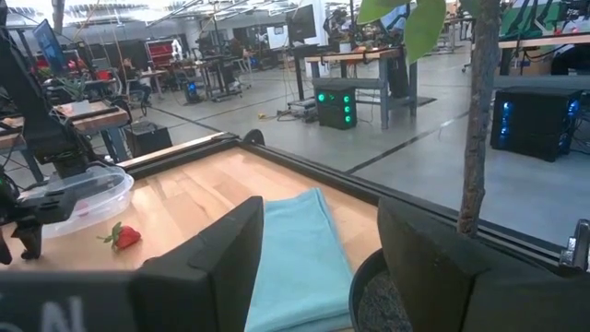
Which way along the image's horizontal axis does the strawberry at x=123, y=236 need to go to meet the teal cloth at x=304, y=278? Reply with left or right. Return JSON.
Answer: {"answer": "right"}
which way vertically in the image should the gripper go to back away from the strawberry at x=123, y=236, down or up? Return JSON.
Answer: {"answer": "up"}
Looking at this image, if the gripper moves 300 millimetres forward, will the fingertips travel beyond the teal cloth at x=304, y=278? Return JSON.
Answer: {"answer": true}
In the camera frame, which vertical direction should the end effector take to move away from the teal cloth at x=304, y=278: up or down? Return JSON.
Answer: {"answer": "up"}
